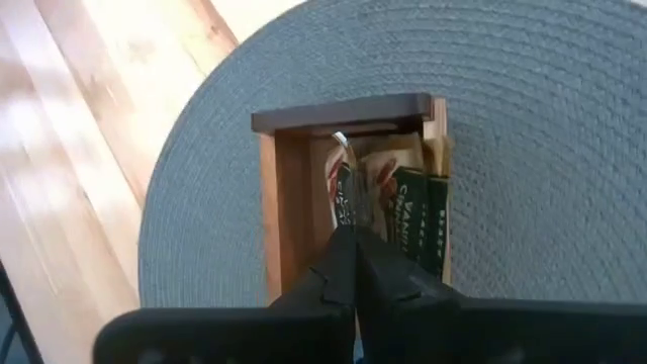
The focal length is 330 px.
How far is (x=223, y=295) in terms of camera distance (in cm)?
22.0

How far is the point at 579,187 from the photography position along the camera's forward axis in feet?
0.47

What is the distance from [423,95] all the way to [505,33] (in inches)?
3.15

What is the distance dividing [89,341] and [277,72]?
0.909 ft

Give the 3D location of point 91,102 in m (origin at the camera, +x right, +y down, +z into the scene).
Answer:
(-0.185, -0.066, 0.263)

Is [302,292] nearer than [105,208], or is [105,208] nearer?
[302,292]

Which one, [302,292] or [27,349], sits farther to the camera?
[27,349]

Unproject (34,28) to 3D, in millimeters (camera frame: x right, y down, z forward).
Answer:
(-250, -136, 285)

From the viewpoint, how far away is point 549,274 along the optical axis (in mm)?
149

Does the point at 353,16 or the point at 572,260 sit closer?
the point at 572,260

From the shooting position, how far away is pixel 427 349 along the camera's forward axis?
4.9 centimetres

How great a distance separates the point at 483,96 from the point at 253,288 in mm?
172

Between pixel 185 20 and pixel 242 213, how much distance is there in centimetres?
13.8

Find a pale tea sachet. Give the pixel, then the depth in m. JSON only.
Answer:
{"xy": [342, 182], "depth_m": 0.117}

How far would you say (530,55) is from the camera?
148mm

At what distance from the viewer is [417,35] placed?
6.53 inches

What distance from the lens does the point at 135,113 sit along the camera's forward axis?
24.5cm

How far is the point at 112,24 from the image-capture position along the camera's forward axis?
25.0 centimetres
